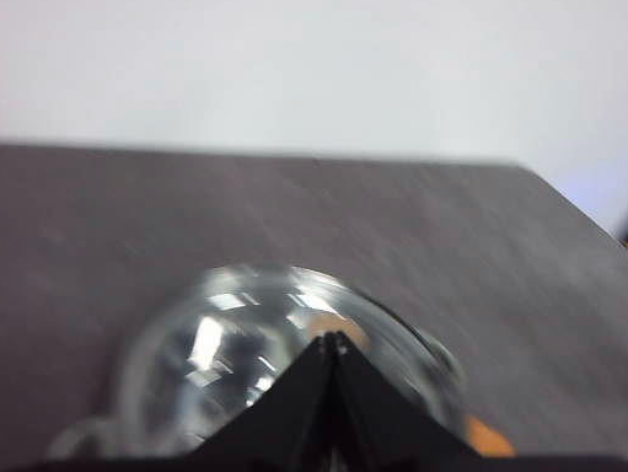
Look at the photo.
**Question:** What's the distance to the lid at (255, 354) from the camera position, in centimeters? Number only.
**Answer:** 44.5

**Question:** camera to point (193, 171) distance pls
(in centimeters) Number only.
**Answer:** 80.1

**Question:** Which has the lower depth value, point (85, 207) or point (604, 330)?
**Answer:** point (85, 207)

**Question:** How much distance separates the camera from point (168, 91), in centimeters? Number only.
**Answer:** 76.5

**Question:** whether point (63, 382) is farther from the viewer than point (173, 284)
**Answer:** nope

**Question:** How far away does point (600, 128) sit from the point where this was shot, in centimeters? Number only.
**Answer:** 124.7

